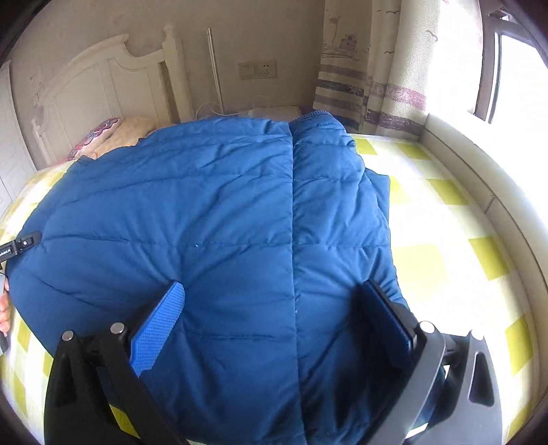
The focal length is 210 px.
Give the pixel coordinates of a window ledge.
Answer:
(480, 178)

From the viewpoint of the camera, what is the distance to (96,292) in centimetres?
9.9

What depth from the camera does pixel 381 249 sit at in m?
0.112

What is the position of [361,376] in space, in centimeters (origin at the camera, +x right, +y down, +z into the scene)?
(4.1, 7.1, 7.5)

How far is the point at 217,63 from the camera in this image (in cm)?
75.8

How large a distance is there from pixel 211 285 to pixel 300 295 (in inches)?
1.80

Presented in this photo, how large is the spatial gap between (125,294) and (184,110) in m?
1.063

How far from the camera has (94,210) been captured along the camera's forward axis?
130 millimetres

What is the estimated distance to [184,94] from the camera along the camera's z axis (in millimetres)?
827

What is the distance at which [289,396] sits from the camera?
2.79 inches

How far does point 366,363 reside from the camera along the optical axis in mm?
79

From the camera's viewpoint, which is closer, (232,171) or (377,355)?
(377,355)

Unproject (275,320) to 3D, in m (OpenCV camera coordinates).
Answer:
(0.001, 0.044, 0.092)

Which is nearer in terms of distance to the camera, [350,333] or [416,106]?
[350,333]

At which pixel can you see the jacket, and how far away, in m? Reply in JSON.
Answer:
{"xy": [223, 223], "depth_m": 0.120}

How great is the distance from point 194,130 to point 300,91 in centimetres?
87.3

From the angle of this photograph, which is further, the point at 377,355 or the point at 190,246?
the point at 190,246

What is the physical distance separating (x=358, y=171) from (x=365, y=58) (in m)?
0.633

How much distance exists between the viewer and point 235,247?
0.113 meters
